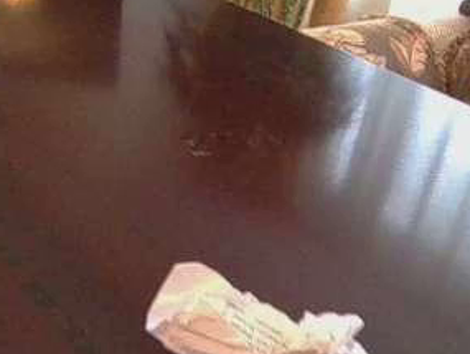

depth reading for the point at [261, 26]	64.0 cm
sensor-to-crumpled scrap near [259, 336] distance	21.5 cm
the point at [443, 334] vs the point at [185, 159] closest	The point at [443, 334]
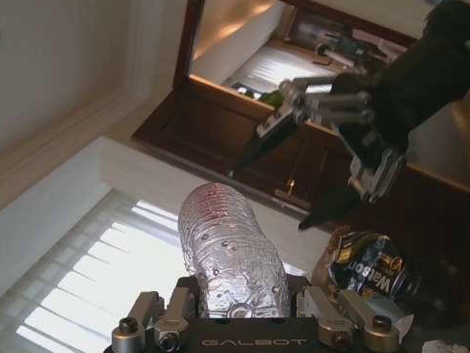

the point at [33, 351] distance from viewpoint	212.7 cm
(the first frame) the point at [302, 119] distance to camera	45.2 cm
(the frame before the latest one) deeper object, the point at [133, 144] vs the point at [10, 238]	The point at [133, 144]
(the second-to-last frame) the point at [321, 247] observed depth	31.5 cm
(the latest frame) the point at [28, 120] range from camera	212.0 cm
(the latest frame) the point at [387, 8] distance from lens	206.7 cm
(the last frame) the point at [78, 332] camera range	226.7 cm
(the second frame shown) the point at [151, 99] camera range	292.3 cm
